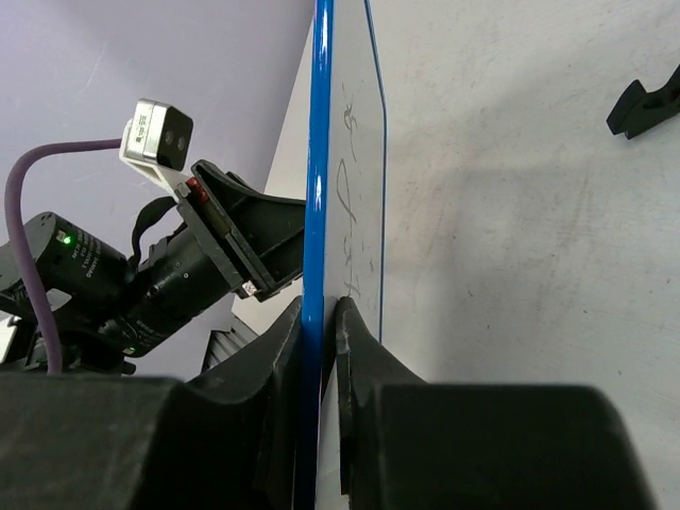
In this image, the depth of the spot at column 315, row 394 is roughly 10.6 centimetres.
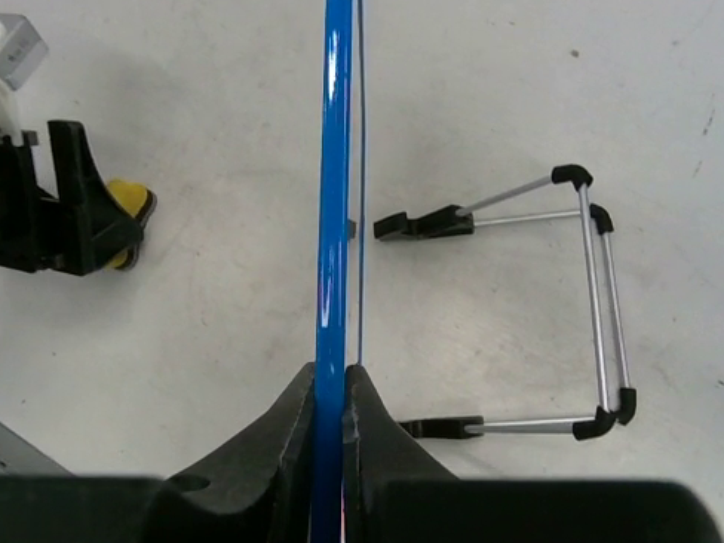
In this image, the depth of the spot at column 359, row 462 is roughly 8.1 centimetres.
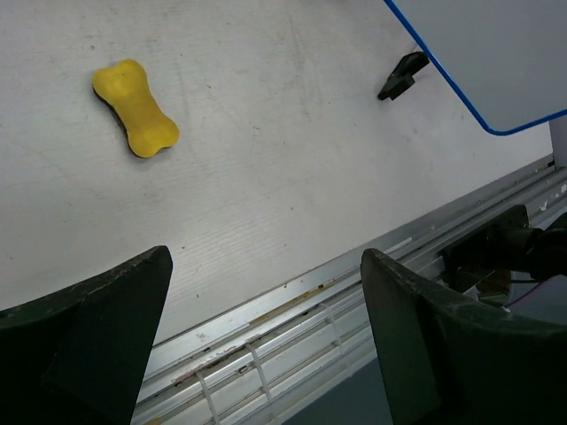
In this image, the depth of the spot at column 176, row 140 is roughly 28.2 centimetres.
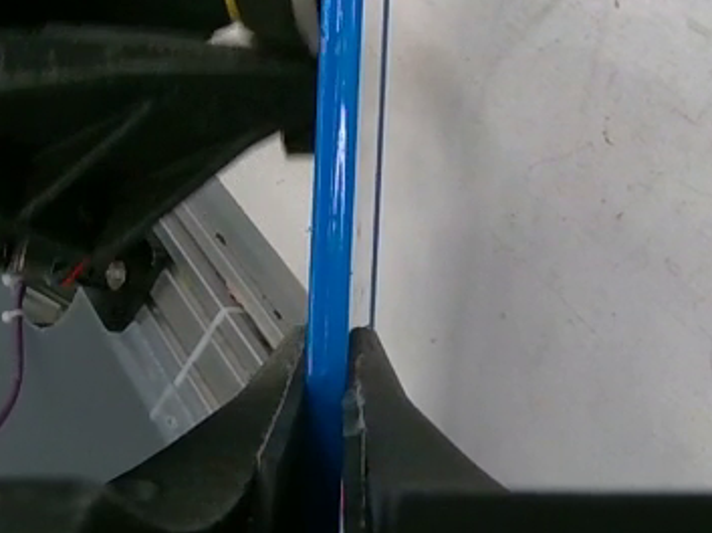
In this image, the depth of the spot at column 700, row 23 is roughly 30.3 centimetres.
